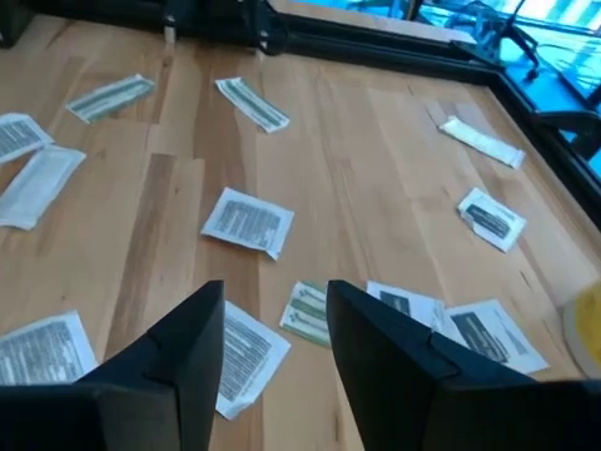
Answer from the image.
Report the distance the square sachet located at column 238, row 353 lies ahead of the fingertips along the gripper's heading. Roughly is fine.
About 10 cm along the axis.
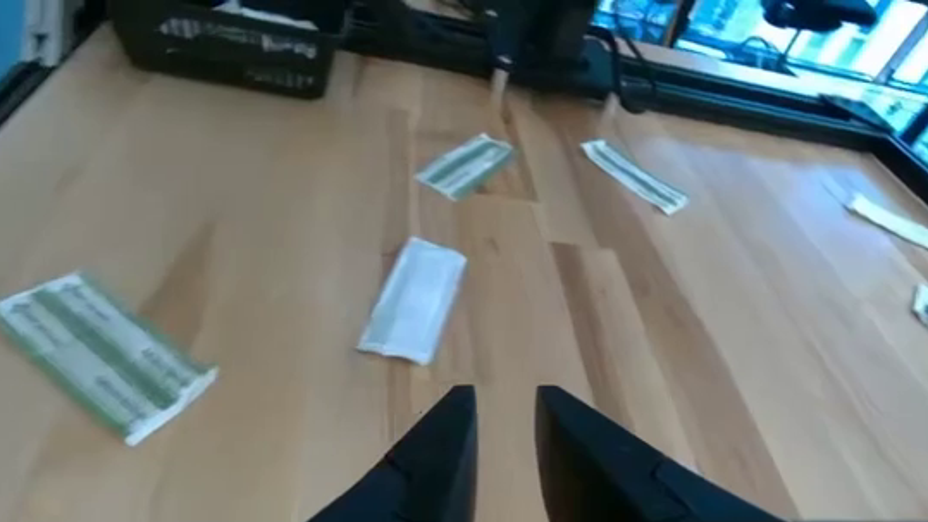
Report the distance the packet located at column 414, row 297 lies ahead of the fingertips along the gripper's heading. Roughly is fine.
About 18 cm along the axis.
